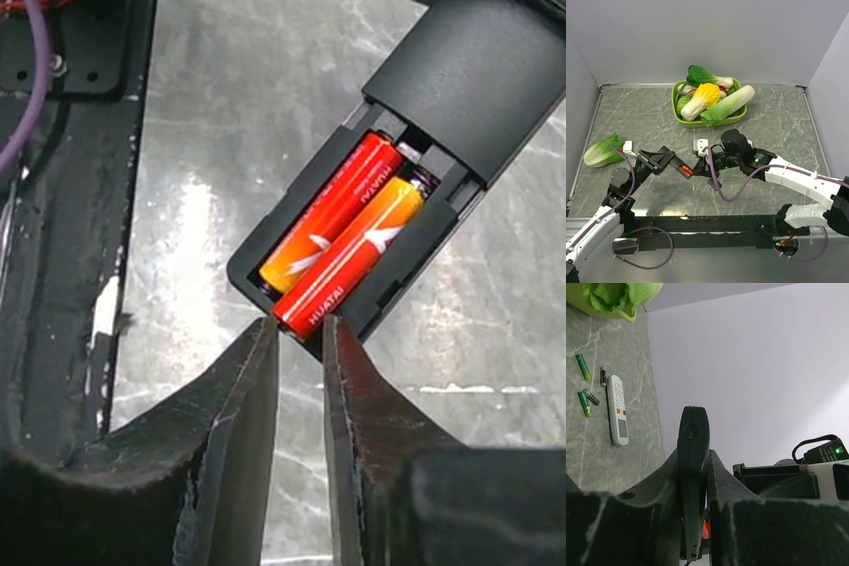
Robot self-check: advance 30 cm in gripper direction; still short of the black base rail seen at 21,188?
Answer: no
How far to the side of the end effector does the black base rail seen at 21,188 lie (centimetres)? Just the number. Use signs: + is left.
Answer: +16.0
